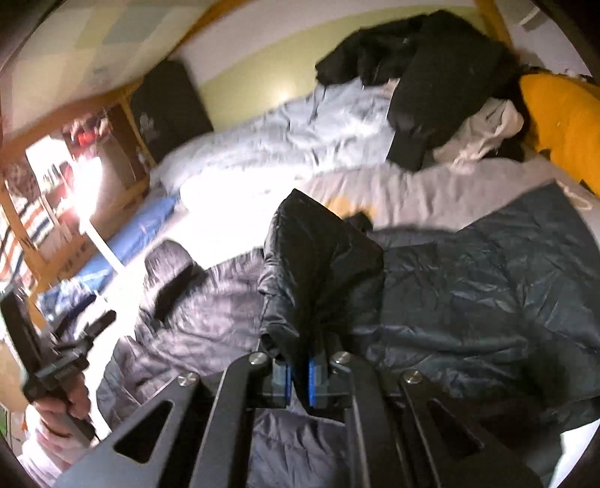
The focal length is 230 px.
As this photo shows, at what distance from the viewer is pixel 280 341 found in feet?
0.270

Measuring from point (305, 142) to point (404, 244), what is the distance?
67.0 centimetres

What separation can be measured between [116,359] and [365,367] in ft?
1.289

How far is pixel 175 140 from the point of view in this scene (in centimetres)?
107.6

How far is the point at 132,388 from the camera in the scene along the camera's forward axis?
0.684 feet

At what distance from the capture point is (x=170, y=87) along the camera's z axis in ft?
2.798

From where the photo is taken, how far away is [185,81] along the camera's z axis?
0.835 metres

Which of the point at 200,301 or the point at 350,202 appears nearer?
the point at 200,301

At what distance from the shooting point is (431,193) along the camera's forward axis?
0.378 metres

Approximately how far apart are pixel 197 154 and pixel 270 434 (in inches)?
41.41

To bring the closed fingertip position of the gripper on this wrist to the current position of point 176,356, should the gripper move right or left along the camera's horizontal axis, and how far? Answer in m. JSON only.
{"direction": "left", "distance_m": 0.186}

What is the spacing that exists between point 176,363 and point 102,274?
731 mm

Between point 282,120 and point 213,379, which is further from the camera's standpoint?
point 282,120

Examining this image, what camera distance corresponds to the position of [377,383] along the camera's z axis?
6.0cm

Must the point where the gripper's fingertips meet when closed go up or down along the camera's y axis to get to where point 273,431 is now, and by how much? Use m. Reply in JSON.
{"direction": "down", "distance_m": 0.124}

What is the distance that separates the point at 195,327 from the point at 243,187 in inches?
20.97

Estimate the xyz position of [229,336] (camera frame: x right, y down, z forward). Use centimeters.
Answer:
(-8.9, 10.7, 27.3)

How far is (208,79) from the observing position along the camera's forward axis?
0.864 metres

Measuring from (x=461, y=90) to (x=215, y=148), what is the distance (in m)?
0.947

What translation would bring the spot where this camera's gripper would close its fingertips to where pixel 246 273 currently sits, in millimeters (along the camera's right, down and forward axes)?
(-88, -2, 248)

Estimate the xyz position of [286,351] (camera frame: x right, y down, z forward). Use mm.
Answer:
(-4, 36, 80)

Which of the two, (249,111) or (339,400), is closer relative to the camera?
(339,400)

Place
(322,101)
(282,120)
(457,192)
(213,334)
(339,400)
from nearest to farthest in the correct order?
(339,400)
(213,334)
(457,192)
(322,101)
(282,120)

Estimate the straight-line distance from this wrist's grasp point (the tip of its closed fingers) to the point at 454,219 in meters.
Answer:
0.313

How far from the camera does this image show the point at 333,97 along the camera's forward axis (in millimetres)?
733

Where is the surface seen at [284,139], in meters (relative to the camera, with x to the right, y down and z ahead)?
(-0.057, -0.455, 0.841)

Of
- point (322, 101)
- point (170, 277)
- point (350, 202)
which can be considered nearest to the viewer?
point (170, 277)
